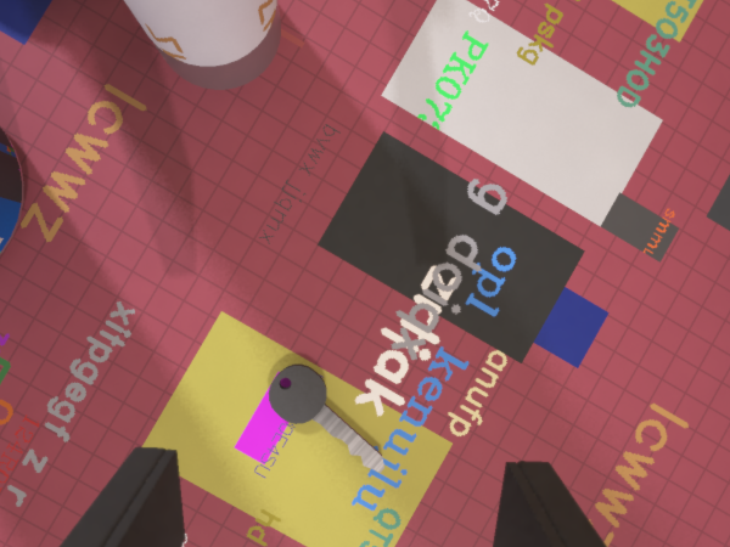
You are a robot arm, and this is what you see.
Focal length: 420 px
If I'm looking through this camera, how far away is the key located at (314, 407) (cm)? 13.6
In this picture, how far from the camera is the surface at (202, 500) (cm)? 13.4
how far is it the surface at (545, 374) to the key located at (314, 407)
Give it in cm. 8.1
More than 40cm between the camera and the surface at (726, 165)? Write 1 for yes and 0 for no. 0
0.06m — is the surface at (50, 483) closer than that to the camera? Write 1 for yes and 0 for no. 0
